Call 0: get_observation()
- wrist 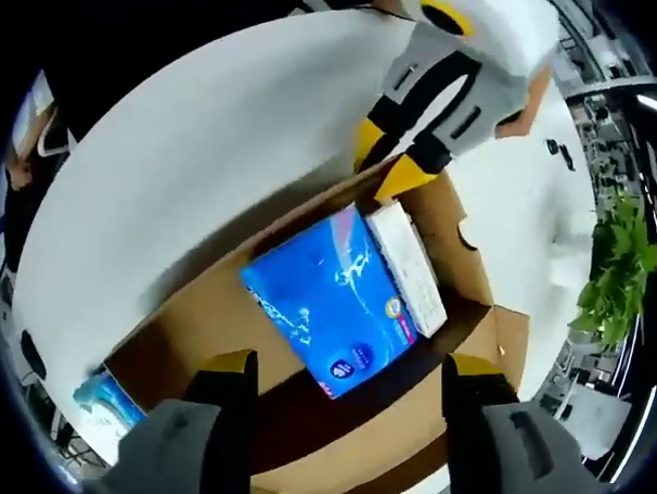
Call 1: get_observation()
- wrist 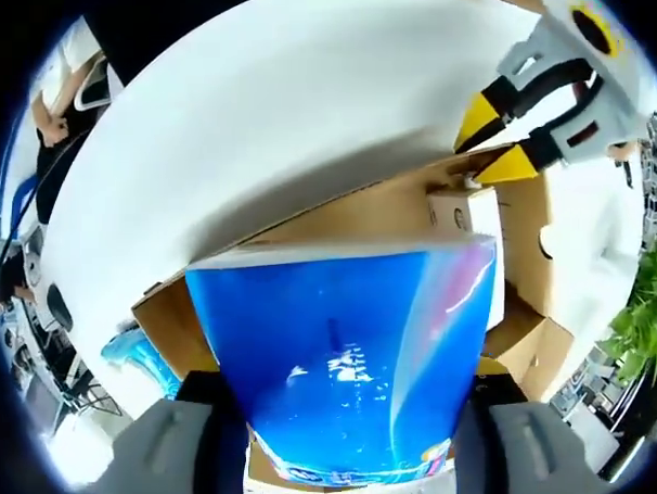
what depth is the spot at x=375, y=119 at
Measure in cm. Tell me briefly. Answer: Approximately 17.3 cm.
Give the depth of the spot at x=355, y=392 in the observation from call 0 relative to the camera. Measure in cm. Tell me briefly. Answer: 16.9 cm, roughly.
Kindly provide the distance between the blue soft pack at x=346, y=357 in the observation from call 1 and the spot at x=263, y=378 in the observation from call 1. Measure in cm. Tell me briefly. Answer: roughly 2.7 cm
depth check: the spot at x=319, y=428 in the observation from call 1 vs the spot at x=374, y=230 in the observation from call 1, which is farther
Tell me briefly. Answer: I think the spot at x=374, y=230 in the observation from call 1.
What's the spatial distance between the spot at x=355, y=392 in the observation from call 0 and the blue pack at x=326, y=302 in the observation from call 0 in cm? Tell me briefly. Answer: About 9.0 cm apart.
